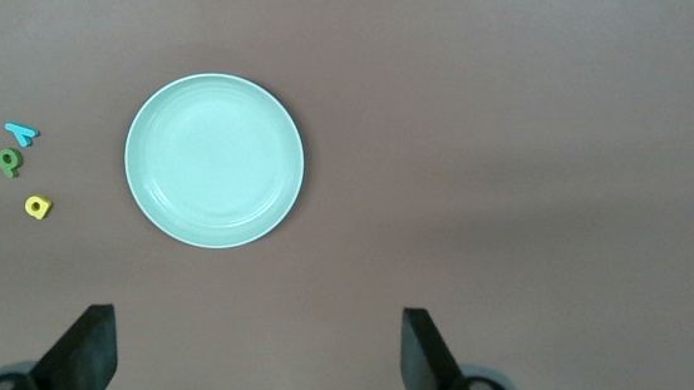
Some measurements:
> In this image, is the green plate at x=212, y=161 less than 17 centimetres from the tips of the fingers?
No.
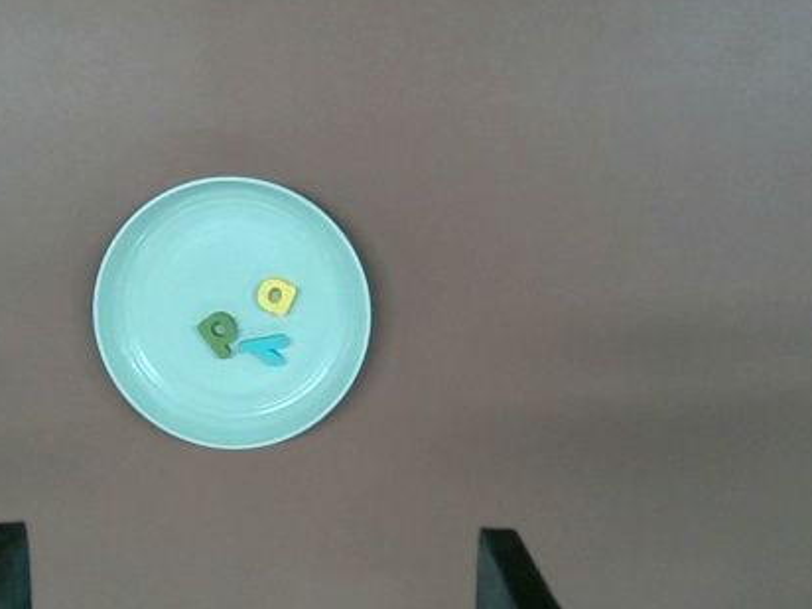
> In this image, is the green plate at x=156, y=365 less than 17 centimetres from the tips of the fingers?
No.
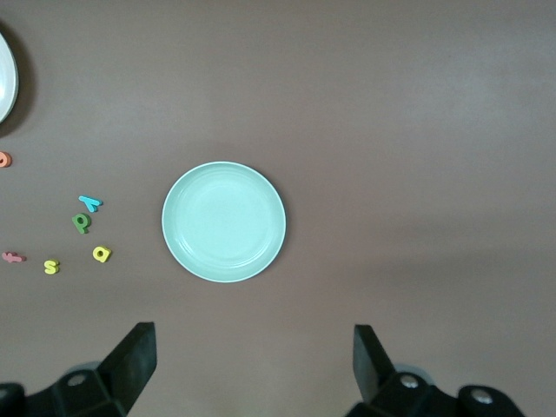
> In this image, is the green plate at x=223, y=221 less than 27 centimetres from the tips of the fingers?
No.
